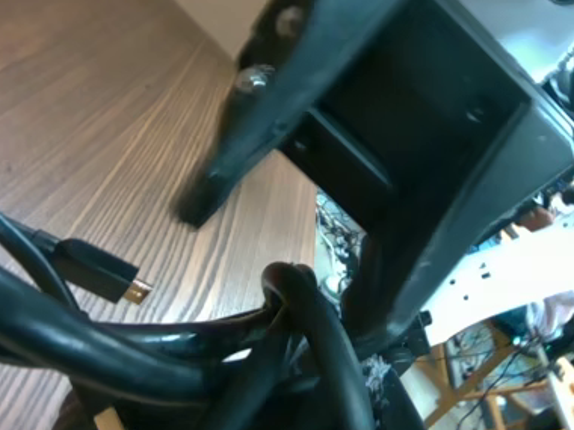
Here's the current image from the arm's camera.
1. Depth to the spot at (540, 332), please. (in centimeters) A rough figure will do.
153 centimeters
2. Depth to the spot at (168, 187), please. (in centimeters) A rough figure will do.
54 centimeters
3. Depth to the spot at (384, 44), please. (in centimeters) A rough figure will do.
13 centimeters
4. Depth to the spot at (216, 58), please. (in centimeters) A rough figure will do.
81 centimeters
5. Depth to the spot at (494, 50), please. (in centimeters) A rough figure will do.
12 centimeters
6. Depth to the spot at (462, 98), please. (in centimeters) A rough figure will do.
12 centimeters
